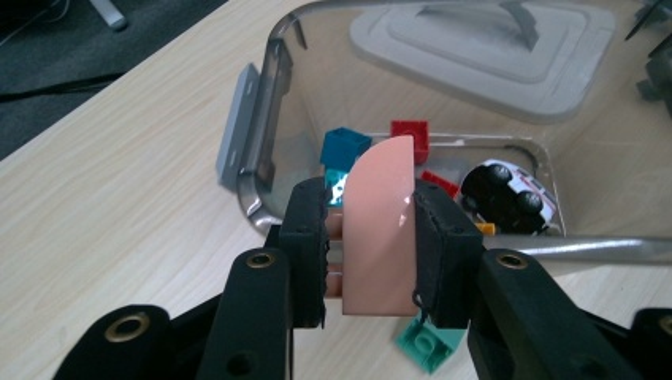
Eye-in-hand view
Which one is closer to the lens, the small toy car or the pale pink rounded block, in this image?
It looks like the pale pink rounded block is nearer.
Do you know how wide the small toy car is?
Roughly 4.4 centimetres.
